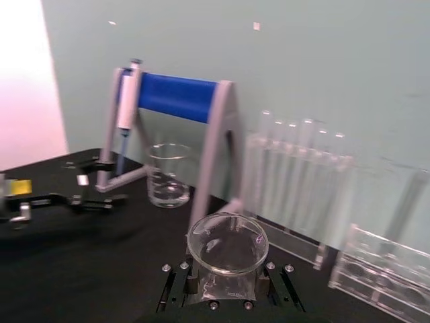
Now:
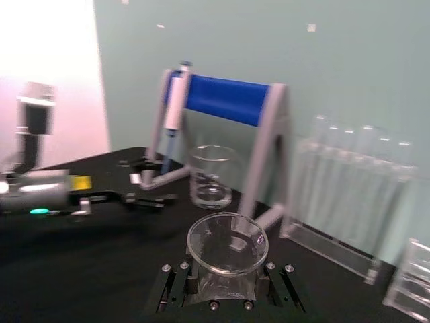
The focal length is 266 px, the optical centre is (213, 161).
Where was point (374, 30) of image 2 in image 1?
[311, 30]
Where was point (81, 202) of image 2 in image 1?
[21, 208]
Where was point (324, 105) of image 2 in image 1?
[271, 102]
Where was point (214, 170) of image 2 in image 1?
[172, 169]
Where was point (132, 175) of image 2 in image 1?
[79, 177]
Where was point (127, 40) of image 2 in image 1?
[79, 38]
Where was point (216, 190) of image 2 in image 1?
[174, 189]
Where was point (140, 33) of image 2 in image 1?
[91, 31]
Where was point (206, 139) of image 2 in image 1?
[165, 138]
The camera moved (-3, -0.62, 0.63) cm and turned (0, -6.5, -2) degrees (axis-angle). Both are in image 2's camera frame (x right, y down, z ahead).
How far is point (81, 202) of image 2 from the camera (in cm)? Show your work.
In image 1: (21, 208)
Lens distortion: small
With the camera's turn undone = (21, 208) rotated by (0, 6.5, 2) degrees = (62, 199)
Parallax in x = 62 - 81 = -19 px
Pixels from centre = 62 - 213 = -151 px
Depth = (focal length · move right - pixels from centre · move ahead) / parallax = (266 · (-3) - (-151) · 0.63) / (-19) = (-798 - (-95.13)) / (-19) = -702.87 / (-19) = 37.0 cm
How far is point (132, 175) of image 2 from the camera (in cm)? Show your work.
In image 1: (79, 177)
Lens distortion: small
With the camera's turn undone = (79, 177) rotated by (0, 6.5, 2) degrees = (114, 172)
Parallax in x = 114 - 132 = -18 px
Pixels from centre = 114 - 213 = -99 px
Depth = (focal length · move right - pixels from centre · move ahead) / parallax = (266 · (-3) - (-99) · 0.63) / (-18) = (-798 - (-62.37)) / (-18) = -735.63 / (-18) = 40.9 cm
